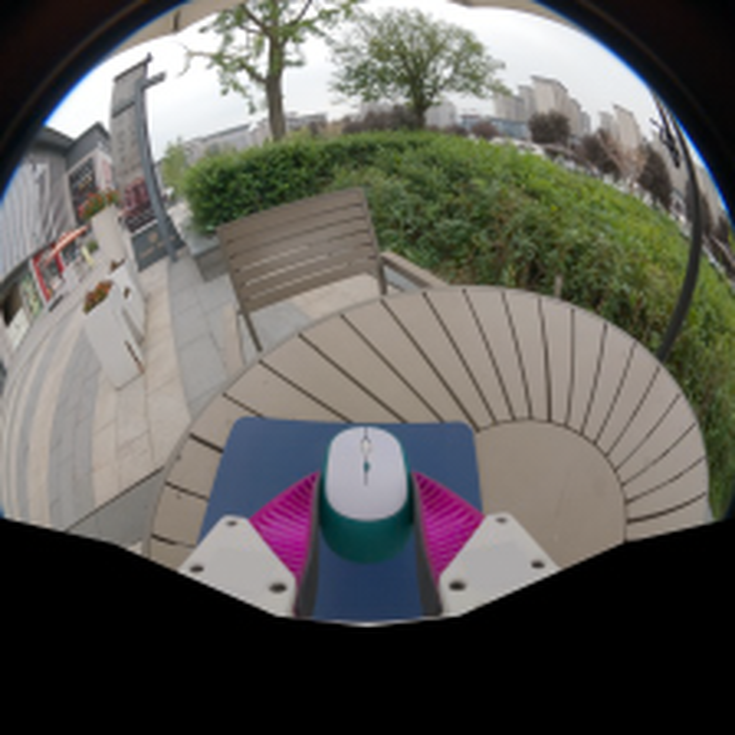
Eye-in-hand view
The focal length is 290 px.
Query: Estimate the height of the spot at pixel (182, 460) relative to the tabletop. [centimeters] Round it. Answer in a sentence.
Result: Its height is 0 centimeters.
